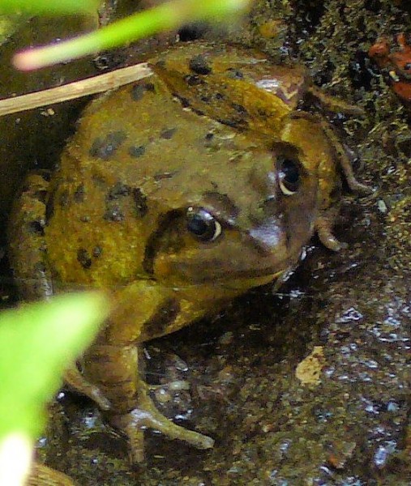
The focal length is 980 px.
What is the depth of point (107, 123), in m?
0.147
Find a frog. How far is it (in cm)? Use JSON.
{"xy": [180, 211], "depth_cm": 13.3}
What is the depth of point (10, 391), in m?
0.068
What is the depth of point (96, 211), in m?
0.143
